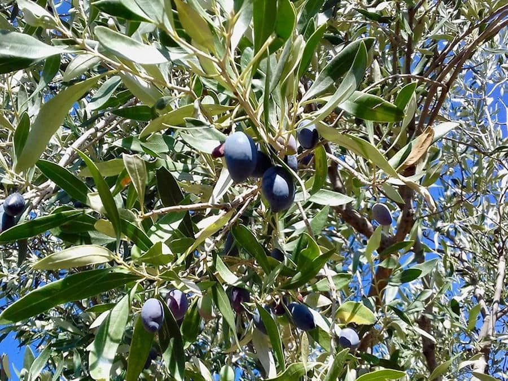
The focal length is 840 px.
How wide is the dark blue olive at <240, 156>, for grasping purposes?
13 millimetres

need width of the thin twig at <204, 205>
About 3 millimetres across.

What's the biggest dimension of the dark blue olive at <240, 156>?
21 millimetres or so.

